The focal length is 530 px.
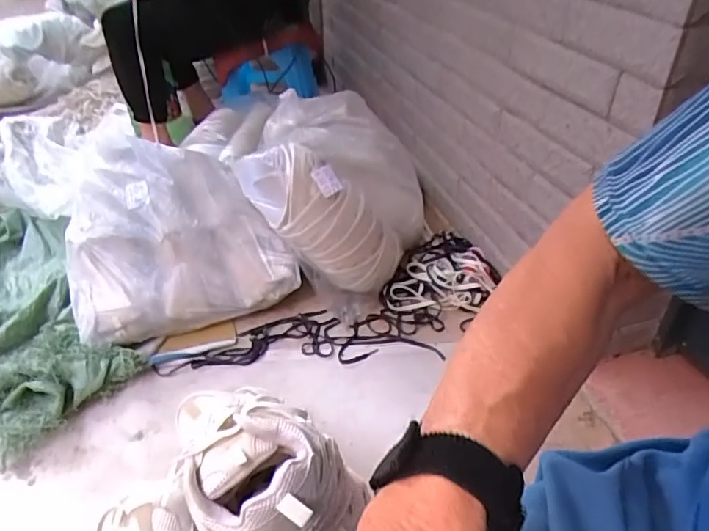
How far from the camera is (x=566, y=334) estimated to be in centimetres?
24.5

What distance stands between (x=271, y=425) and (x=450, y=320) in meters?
0.589

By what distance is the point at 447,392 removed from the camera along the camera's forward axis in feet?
0.783

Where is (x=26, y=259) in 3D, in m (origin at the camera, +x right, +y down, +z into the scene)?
(-0.785, -0.013, 1.265)

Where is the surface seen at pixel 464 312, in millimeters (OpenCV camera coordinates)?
(214, 92, 1033)

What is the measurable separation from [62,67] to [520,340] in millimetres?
2374

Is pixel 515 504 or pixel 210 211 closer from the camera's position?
pixel 515 504

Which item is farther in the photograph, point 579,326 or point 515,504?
point 579,326

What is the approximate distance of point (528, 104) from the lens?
0.845 metres

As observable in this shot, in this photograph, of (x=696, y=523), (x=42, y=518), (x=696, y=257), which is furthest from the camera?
(x=42, y=518)

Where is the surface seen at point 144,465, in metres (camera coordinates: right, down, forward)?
(-0.315, 0.300, 0.793)

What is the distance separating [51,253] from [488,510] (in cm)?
135.3

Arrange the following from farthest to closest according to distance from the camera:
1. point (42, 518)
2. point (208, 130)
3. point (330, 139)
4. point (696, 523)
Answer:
point (208, 130) > point (330, 139) > point (42, 518) > point (696, 523)

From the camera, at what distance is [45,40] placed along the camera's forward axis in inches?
89.75

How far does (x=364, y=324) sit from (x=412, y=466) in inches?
32.14

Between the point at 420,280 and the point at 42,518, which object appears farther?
the point at 420,280

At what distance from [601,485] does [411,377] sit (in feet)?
2.033

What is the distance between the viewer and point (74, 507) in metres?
0.761

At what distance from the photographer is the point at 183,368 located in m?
0.963

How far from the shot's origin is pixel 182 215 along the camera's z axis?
39.46 inches

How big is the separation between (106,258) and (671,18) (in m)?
0.919

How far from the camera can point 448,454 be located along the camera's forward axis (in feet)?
0.685

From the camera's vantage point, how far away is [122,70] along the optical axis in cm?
161.5
